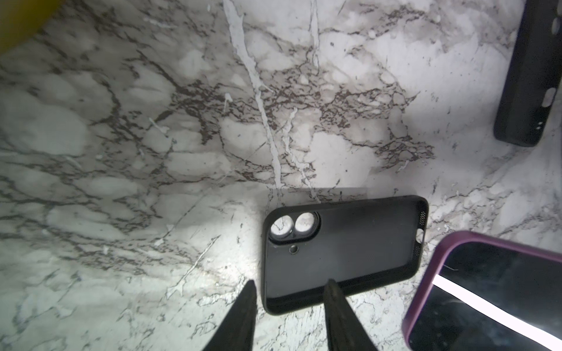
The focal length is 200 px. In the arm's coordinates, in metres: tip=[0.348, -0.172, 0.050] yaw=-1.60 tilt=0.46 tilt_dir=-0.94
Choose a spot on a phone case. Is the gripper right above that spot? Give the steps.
Phone case: at (455, 238)
Going straight down, the gripper lands at: (262, 247)
Offset right in the picture ≈ 0.078 m
Offset up in the picture ≈ 0.023 m
Picture right, in the arm's axes = (cos(yaw), sin(yaw)) = (cos(-1.60), sin(-1.60)) = (-0.029, -1.000)
Picture up, in the arm's axes = (-sin(yaw), cos(yaw)) = (1.000, -0.029)
Move = offset right × picture right + offset up × picture up = 0.078 × (-0.029, -1.000) + 0.023 × (1.000, -0.029) = (0.021, -0.079) m
Goal = tip + move = (0.348, -0.172) + (0.021, -0.079) = (0.369, -0.251) m
Length of the move = √(0.021² + (-0.079)²) = 0.082 m
Lined up (within 0.02 m)? 0.082 ≥ 0.02, so no
